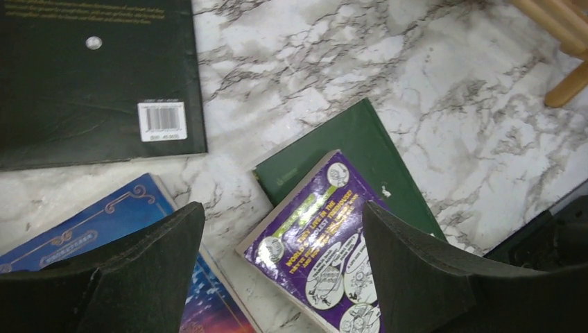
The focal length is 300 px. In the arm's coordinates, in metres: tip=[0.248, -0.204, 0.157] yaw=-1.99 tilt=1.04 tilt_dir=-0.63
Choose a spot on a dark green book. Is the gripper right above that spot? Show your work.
Dark green book: pixel (351, 133)
Going straight down, the gripper lands at: (235, 209)
Error right in the picture ≈ 0.117 m
Error up in the picture ≈ 0.078 m
Picture right, in the arm's axes = (cos(yaw), sin(yaw)) = (cos(-1.99), sin(-1.99)) = (-0.407, -0.913)
Picture up, in the arm's axes = (-sin(yaw), cos(yaw)) = (0.913, -0.407)
Move = error right × picture right + error up × picture up = 0.117 × (-0.407, -0.913) + 0.078 × (0.913, -0.407) = (0.024, -0.139) m
Target = tip + move = (0.248, -0.204) + (0.024, -0.139) = (0.272, -0.343) m
Distance to move = √(0.024² + (-0.139)²) = 0.141 m
Lined up (within 0.02 m)? 0.141 ≥ 0.02, so no
